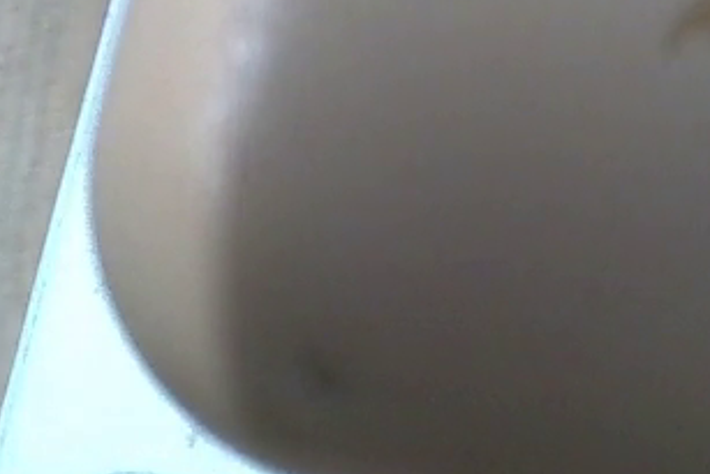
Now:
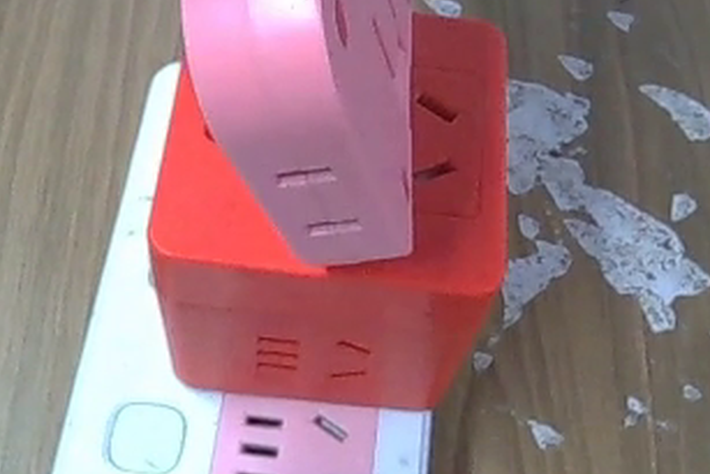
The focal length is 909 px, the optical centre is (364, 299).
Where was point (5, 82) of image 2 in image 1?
out of view
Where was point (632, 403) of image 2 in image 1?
out of view
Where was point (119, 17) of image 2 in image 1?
out of view
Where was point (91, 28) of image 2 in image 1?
out of view
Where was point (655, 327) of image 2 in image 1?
out of view
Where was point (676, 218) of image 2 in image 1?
out of view
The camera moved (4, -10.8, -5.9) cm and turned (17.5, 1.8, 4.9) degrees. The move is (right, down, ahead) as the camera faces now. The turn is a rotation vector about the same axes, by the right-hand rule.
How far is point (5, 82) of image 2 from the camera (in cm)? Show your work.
Match in image 1: out of view, so can't triangulate
Estimated depth: about 26.6 cm
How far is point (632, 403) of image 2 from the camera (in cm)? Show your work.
Match in image 1: out of view, so can't triangulate
Estimated depth: about 23.5 cm
